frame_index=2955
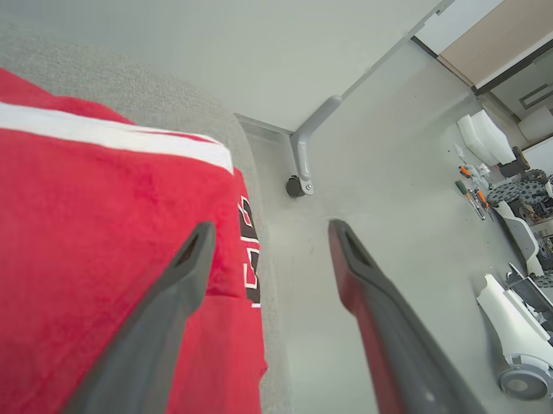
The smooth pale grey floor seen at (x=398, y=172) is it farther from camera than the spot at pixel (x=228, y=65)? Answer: Yes
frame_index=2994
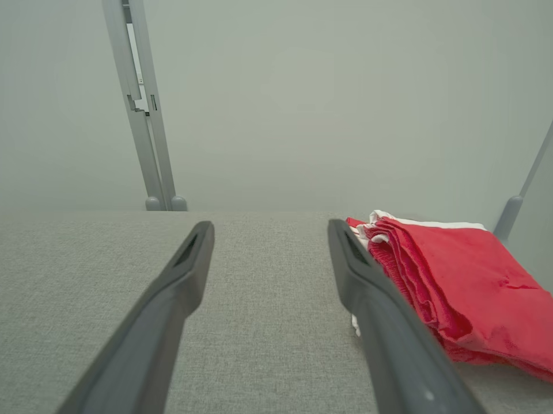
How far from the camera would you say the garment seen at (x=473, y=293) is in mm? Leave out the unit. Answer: 238
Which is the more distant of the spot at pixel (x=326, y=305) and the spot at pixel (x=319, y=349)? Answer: spot at pixel (x=326, y=305)
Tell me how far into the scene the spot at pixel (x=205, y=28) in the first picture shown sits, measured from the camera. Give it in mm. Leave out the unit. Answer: 518
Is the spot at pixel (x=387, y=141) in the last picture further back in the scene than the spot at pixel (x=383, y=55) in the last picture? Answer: Yes
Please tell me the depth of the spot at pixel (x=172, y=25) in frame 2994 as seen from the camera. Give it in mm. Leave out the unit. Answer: 571
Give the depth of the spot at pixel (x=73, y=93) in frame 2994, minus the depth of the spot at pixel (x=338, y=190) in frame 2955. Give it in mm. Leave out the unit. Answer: -532
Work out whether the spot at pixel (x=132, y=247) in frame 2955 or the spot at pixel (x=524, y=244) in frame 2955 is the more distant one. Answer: spot at pixel (x=524, y=244) in frame 2955
